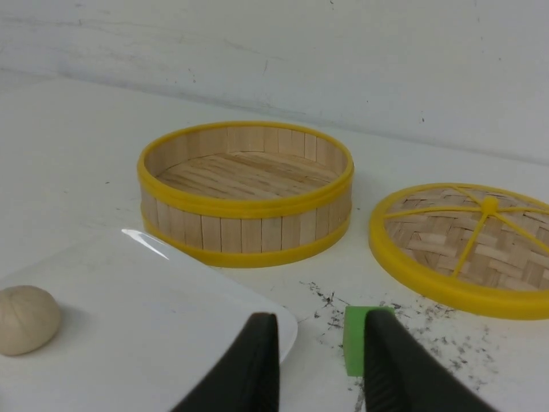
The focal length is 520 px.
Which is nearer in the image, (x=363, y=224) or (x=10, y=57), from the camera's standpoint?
(x=363, y=224)

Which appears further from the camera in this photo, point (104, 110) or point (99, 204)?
point (104, 110)

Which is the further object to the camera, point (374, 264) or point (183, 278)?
point (374, 264)

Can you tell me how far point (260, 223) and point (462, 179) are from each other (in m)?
0.316

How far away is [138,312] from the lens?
41.5 centimetres

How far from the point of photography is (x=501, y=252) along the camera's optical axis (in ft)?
1.447

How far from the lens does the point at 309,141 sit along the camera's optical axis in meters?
0.609

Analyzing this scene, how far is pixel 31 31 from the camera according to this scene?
105.8cm

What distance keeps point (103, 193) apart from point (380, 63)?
0.416 meters

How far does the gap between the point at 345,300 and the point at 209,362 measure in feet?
0.421

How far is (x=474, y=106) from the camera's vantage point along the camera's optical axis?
27.56 inches

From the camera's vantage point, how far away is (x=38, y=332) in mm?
367

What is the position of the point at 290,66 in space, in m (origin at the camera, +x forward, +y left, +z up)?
(0.811, -0.025, 0.217)

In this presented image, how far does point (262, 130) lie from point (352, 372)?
0.351m

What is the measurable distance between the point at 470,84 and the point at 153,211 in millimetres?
458

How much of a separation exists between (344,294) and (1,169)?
471 mm

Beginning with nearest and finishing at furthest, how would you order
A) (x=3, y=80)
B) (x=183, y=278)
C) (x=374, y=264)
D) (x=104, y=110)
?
(x=183, y=278) < (x=374, y=264) < (x=104, y=110) < (x=3, y=80)

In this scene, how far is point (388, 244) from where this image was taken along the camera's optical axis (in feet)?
1.557

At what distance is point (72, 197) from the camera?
59.3 cm

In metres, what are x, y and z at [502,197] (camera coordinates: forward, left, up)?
(0.527, -0.235, 0.009)

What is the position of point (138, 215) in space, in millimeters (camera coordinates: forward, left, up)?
(556, 143, -10)

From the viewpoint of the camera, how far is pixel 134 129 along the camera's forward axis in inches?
31.28

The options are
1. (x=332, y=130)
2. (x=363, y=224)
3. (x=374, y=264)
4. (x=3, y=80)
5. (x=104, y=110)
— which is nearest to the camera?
(x=374, y=264)
